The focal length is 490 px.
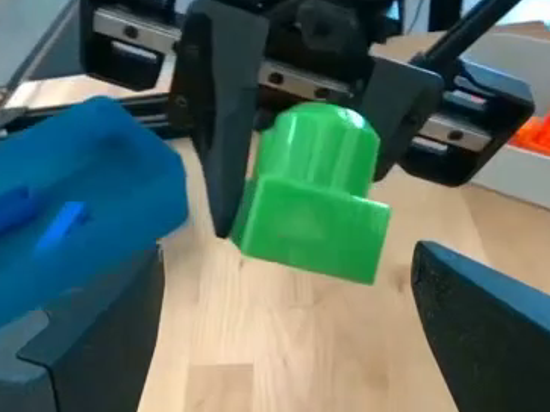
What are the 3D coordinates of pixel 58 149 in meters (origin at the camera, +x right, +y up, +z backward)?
(-0.233, 0.061, -0.512)

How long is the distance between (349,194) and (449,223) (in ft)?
1.093

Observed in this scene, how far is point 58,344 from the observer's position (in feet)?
0.205

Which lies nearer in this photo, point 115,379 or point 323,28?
point 115,379

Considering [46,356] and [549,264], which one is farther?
[549,264]

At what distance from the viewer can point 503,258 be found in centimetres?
39.8

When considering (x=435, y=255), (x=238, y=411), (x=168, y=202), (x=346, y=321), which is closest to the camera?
(x=435, y=255)

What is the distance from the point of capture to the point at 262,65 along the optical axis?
0.650 ft

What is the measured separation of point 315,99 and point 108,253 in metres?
0.281

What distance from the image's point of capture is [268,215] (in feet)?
0.399

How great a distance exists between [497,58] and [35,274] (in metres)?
0.466

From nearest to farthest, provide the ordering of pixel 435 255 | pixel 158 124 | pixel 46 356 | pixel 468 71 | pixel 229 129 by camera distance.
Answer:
pixel 46 356, pixel 435 255, pixel 229 129, pixel 468 71, pixel 158 124

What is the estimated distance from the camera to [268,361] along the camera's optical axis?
359mm

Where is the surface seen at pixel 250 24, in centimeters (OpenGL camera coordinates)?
(-0.9, 6.4, -17.2)

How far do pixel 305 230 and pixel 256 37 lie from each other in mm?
84

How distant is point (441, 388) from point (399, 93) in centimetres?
22.8

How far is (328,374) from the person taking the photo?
347 millimetres

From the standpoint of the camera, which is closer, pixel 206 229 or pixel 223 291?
pixel 223 291

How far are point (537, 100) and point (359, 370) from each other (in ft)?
1.082

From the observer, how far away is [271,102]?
0.222 meters

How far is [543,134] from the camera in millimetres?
463

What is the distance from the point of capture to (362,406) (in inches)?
12.96

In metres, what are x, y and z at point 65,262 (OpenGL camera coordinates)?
(-0.170, -0.046, -0.390)
